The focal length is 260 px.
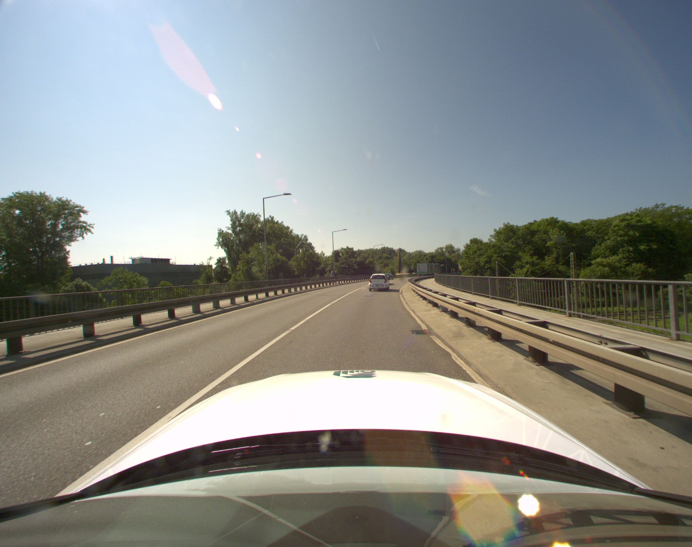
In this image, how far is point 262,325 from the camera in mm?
7796

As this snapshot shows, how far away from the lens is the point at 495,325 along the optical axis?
14.8 ft

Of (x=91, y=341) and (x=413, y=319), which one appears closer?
(x=91, y=341)

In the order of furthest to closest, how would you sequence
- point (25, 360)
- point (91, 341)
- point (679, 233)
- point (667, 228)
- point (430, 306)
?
point (679, 233) > point (667, 228) > point (430, 306) > point (91, 341) > point (25, 360)

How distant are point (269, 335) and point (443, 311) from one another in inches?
229

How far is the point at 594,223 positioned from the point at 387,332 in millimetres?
97164

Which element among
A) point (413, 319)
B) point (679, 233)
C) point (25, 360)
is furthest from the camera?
point (679, 233)

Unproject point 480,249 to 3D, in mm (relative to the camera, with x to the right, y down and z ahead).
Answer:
(38098, -6603, 75785)

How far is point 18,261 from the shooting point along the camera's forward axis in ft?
207

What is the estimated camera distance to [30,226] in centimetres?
6532

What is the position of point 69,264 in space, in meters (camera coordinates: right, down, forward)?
(-83.60, -2.26, 76.82)

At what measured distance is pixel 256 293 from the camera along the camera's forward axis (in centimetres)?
1557

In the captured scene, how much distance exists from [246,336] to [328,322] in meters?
2.57

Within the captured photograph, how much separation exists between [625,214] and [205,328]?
104866 millimetres

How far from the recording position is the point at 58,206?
7421 centimetres

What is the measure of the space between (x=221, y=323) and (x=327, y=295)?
10432mm

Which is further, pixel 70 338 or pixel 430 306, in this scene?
pixel 430 306

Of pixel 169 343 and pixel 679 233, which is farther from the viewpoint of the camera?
pixel 679 233

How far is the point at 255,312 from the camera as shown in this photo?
33.8 feet

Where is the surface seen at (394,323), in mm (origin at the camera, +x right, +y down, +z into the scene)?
(1325, 1533, 7893)

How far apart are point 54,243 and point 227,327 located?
321 ft

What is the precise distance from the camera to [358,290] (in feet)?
73.9

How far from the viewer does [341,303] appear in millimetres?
13167
